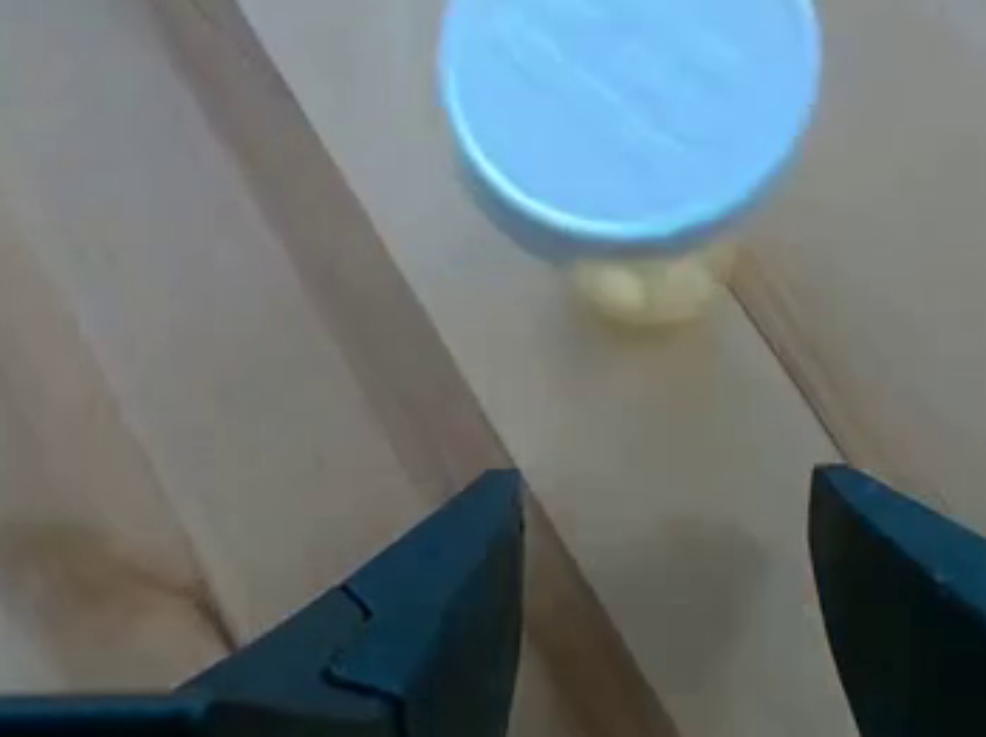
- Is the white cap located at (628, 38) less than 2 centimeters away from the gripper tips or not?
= No.
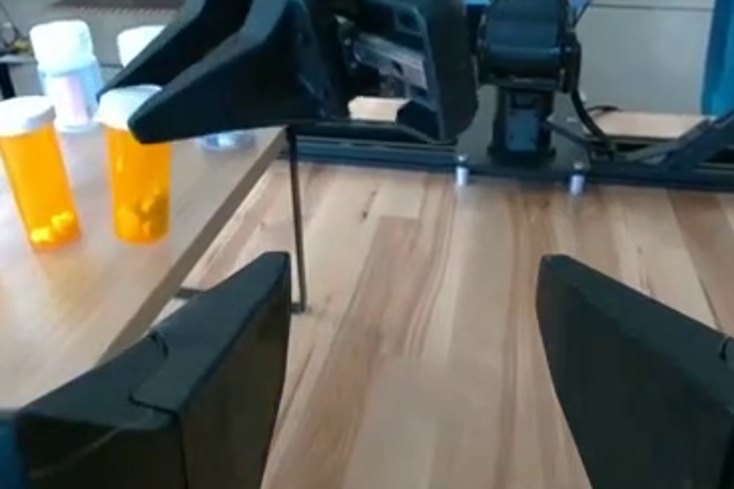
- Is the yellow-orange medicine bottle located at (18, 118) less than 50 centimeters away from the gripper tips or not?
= Yes.
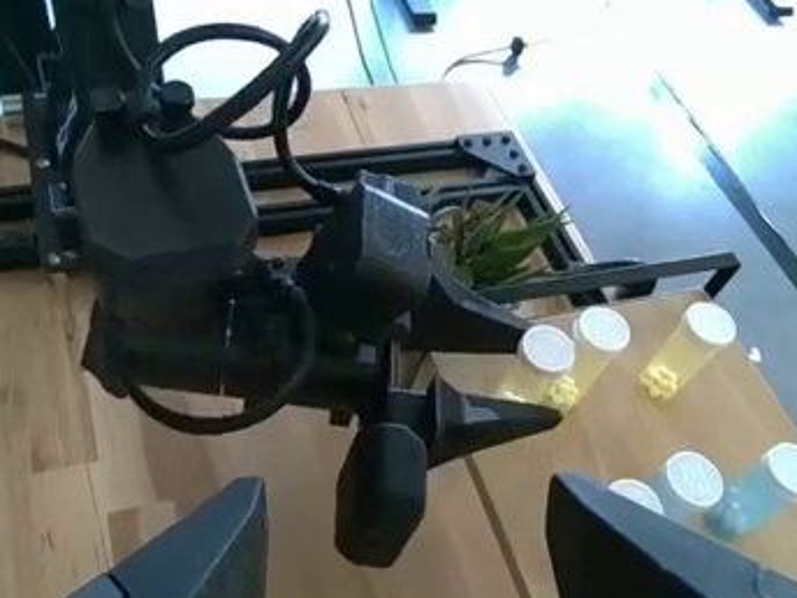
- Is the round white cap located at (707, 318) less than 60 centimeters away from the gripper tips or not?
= Yes.
